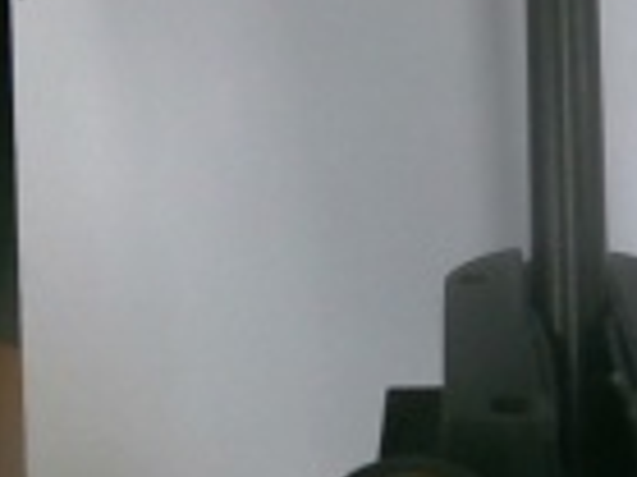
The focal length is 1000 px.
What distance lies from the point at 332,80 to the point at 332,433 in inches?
2.55

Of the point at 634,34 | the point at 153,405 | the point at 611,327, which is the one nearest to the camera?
the point at 611,327

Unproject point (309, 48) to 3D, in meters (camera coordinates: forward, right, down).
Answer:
(0.190, -0.001, -0.036)

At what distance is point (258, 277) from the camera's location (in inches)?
7.42

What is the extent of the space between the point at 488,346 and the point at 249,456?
10.7cm

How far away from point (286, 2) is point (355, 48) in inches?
0.67

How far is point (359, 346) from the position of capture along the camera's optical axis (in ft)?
0.59

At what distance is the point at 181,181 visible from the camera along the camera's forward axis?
196 millimetres

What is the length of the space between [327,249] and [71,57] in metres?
0.07

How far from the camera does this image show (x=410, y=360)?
0.18 meters

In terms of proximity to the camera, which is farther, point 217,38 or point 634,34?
point 217,38

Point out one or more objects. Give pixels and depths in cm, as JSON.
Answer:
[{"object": "black handle", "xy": [561, 71], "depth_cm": 9.4}]

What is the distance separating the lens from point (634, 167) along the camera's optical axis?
167 mm

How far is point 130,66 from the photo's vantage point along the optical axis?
0.20 meters

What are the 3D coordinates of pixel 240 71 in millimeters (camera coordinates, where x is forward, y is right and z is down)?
(195, -14, -32)

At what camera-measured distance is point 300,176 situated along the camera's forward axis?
18.8 centimetres

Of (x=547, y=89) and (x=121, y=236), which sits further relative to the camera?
(x=121, y=236)

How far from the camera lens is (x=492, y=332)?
8.8cm
